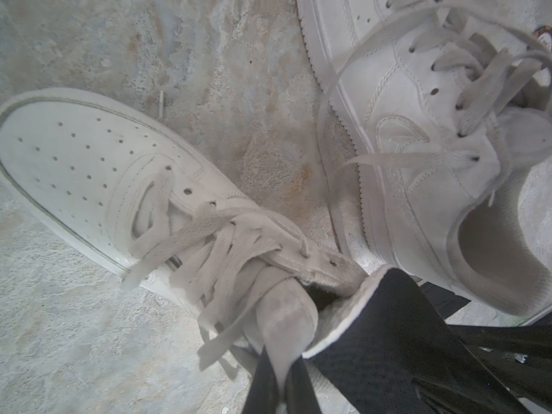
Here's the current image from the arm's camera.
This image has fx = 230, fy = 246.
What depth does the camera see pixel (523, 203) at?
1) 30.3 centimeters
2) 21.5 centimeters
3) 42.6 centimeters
1) 30.3 centimeters
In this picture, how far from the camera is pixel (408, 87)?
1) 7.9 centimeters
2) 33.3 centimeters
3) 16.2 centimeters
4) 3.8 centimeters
3) 16.2 centimeters
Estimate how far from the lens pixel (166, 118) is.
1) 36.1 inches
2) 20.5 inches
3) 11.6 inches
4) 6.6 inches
4) 6.6 inches
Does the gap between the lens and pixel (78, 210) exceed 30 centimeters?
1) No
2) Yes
1) No
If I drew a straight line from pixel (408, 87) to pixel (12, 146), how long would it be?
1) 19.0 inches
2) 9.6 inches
2) 9.6 inches
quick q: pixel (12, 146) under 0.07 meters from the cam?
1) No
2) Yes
1) No
